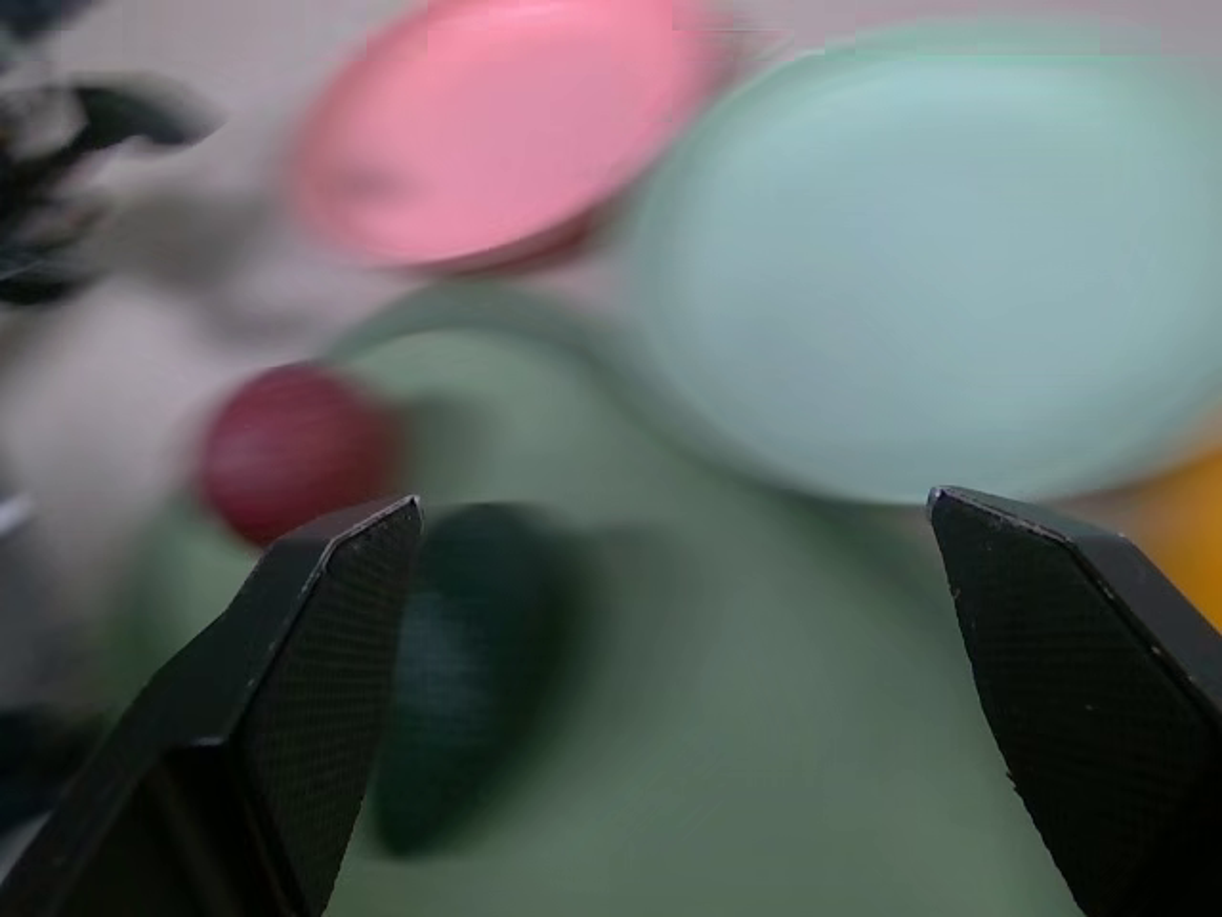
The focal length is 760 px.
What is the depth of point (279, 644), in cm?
6.2
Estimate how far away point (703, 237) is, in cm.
26.2
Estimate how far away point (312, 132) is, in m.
0.356
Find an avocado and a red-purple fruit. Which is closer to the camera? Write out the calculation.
Avocado: pixel (468, 652), depth ≈ 17.1 cm
Red-purple fruit: pixel (289, 449), depth ≈ 21.6 cm
Comparison: 17.1 < 21.6
Closer to the camera: avocado
